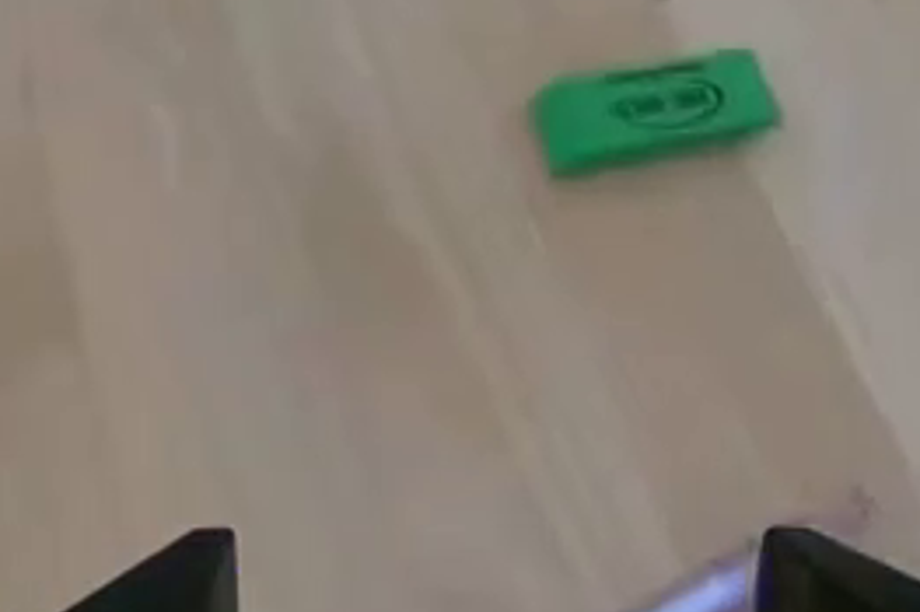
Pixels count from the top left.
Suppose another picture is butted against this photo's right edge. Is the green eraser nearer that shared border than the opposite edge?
yes
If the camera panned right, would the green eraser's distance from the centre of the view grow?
no
